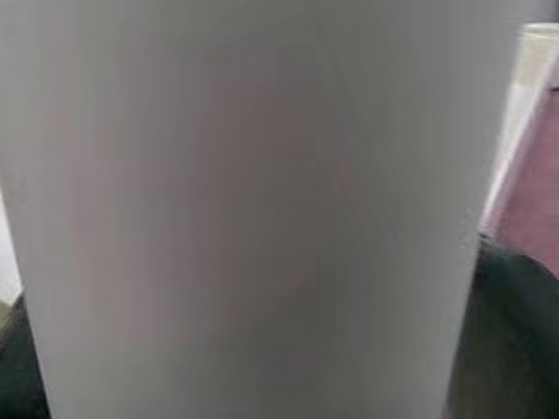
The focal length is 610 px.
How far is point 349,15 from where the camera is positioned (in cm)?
4.9

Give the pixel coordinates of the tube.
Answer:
(235,171)

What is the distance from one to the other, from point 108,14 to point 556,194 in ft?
1.061

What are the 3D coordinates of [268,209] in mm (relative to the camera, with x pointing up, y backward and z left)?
(0, -55, 1)

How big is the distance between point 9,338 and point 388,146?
46 mm

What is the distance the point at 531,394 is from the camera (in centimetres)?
6.5

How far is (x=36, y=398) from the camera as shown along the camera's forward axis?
58 mm

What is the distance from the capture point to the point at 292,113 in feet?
0.169

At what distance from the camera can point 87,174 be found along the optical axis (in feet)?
0.179

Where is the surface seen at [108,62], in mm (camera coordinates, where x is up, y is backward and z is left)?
(12, -50, 14)

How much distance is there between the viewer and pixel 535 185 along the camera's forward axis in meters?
0.340

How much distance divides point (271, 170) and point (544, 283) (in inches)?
1.48

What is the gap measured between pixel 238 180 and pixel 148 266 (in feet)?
0.039

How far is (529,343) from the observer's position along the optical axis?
6.6 cm

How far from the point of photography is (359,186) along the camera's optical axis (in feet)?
0.182
